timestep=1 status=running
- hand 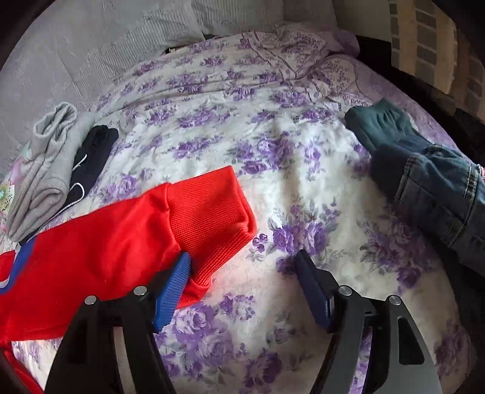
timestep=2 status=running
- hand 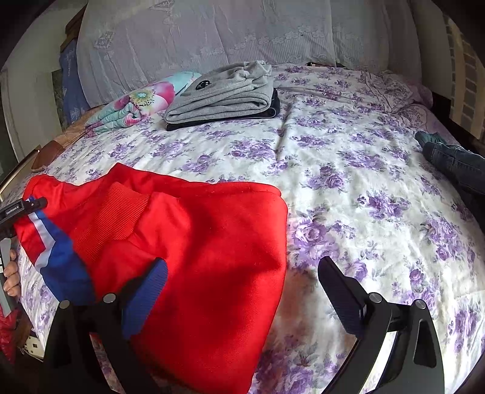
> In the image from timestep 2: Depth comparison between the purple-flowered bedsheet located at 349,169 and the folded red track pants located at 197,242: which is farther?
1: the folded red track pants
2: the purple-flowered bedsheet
2
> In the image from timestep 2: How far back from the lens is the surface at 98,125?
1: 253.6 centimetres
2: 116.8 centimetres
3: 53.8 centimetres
3
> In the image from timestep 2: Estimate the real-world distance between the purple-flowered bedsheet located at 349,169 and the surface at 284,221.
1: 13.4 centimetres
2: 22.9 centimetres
1
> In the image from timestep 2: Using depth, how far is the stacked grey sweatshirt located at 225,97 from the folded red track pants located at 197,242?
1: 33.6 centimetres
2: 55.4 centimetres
1
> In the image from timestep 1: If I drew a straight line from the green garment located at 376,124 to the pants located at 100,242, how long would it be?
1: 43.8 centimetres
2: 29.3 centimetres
2
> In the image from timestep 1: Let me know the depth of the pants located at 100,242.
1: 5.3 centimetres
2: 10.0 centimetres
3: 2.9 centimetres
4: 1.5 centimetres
2
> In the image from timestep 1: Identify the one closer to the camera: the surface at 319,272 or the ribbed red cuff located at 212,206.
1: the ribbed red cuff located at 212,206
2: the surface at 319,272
2
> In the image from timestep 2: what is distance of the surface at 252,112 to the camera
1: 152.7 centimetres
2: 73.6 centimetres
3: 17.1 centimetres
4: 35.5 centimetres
4
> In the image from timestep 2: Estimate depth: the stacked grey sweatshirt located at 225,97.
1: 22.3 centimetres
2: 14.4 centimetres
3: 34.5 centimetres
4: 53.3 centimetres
3
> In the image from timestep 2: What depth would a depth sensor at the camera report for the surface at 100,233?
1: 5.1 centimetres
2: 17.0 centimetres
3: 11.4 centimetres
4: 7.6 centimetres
3
